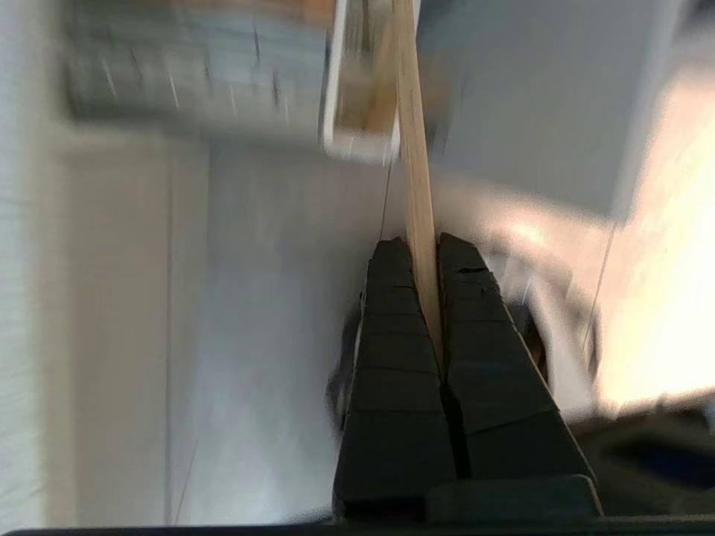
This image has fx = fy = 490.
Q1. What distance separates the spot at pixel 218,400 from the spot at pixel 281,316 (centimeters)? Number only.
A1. 24

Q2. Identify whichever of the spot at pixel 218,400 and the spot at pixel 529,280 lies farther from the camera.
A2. spot at pixel 218,400

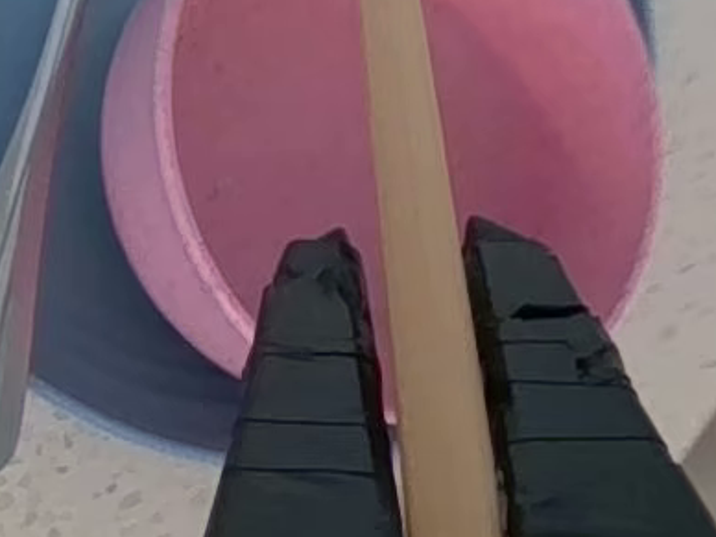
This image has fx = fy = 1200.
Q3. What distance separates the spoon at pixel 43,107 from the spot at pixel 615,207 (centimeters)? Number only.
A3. 12

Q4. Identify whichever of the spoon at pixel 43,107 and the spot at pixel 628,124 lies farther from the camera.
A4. spot at pixel 628,124

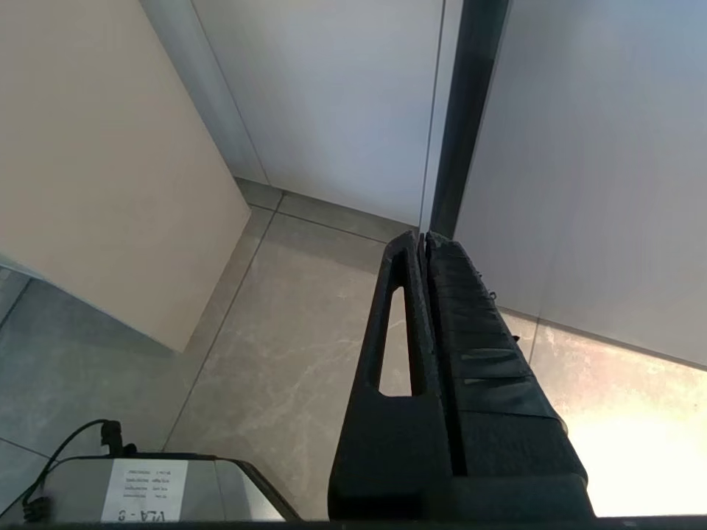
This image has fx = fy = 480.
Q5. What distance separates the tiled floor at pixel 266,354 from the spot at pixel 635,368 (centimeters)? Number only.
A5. 70

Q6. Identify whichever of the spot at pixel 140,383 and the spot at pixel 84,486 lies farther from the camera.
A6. spot at pixel 140,383

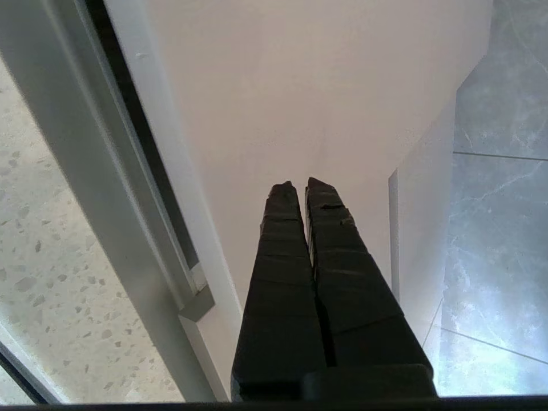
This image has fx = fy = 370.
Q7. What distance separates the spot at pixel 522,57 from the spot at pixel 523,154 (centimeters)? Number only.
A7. 20

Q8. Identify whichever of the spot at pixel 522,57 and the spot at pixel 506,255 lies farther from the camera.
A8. spot at pixel 506,255

